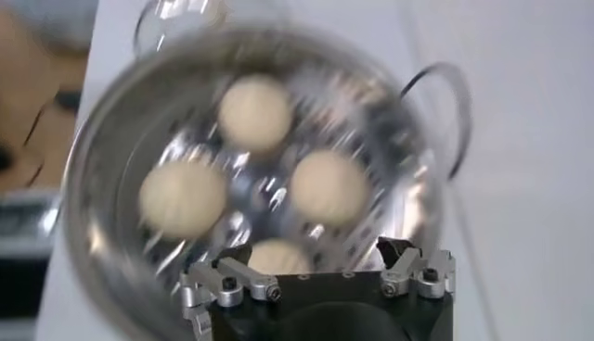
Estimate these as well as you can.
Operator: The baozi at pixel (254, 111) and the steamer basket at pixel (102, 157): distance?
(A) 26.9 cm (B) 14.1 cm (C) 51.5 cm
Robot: B
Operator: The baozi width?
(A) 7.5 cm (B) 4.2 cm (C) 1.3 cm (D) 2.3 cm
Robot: A
